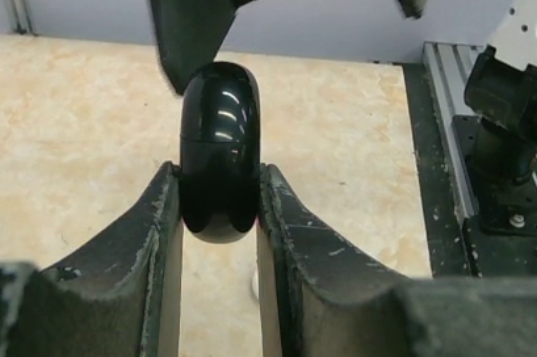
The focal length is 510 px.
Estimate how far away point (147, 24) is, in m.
0.93
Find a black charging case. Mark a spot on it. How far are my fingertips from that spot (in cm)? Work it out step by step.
Where the fingertips would meet: at (222, 177), depth: about 14.9 cm
Black charging case: at (219, 141), depth: about 12.0 cm
Forward = object depth - fingertip depth = 12.0 - 14.9 = -2.9 cm
Right of the fingertips: about -0.1 cm
Down from the fingertips: about -1.2 cm
Distance = sqrt(forward^2 + right^2 + down^2) = sqrt((-2.9)^2 + (-0.1)^2 + (-1.2)^2) = 3.1 cm
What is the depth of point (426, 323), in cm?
3.7
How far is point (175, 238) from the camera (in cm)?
11.5
